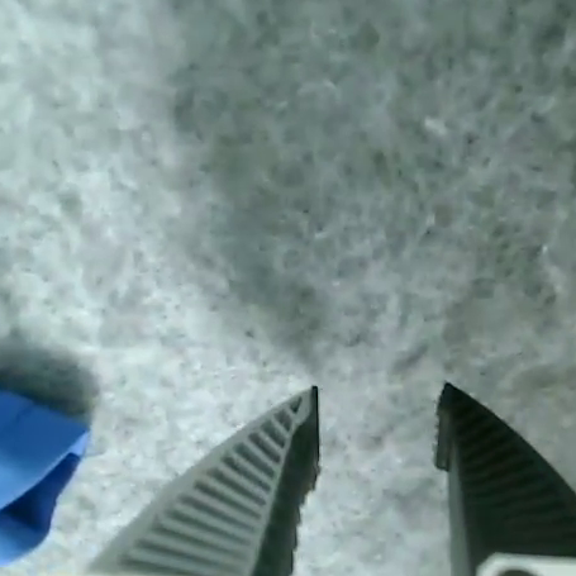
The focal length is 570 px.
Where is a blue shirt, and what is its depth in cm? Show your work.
Pixel: (5, 481)
Edges: (29, 398), (29, 551)
Span in pixels = 551 - 398 = 153 px
Real span ≈ 3.1 cm
Depth = focal length × real span / span in pixels = 570 × 3.1 / 153 = 11.5 cm
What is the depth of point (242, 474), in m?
0.097
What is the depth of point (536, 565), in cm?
7.4
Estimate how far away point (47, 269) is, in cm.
10.5
